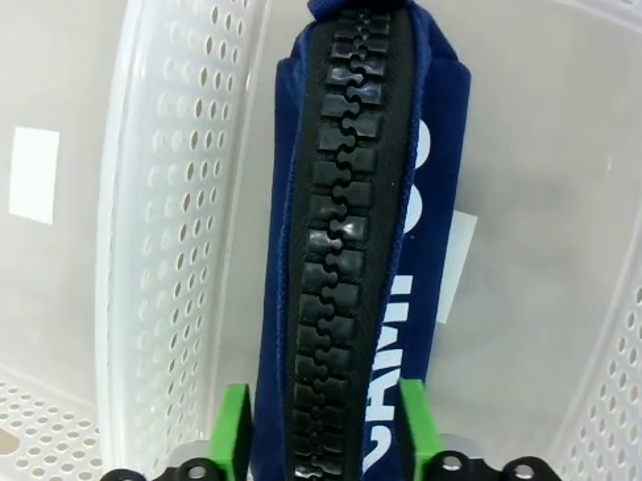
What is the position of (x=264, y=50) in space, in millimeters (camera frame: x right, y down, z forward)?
(-24, -83, 198)

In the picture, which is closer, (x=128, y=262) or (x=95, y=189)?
(x=128, y=262)

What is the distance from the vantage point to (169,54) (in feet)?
0.472

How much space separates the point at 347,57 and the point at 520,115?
0.353 ft

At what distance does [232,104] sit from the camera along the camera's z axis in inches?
7.71

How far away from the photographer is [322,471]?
119 millimetres

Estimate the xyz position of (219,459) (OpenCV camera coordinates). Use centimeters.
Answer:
(-2.5, 5.3, 10.7)

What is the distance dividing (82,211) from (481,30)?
208 mm

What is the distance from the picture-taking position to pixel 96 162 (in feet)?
0.722

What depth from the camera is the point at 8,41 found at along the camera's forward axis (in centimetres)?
21.6

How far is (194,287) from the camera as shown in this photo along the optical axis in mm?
201

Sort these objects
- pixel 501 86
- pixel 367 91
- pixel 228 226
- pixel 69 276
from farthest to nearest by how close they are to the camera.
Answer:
pixel 69 276 > pixel 228 226 > pixel 501 86 > pixel 367 91

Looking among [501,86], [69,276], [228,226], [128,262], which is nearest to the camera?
[128,262]

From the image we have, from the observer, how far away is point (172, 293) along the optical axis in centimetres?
18.2

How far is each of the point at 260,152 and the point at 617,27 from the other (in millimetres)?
169

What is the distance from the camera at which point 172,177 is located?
16.4 cm

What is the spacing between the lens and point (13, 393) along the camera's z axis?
0.248m

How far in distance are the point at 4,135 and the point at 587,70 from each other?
297 mm

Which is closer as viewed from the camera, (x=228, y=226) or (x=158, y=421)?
(x=158, y=421)

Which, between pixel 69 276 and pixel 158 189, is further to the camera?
pixel 69 276

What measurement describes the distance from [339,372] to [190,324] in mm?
111

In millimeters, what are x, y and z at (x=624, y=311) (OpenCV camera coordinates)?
(132, 29, 178)
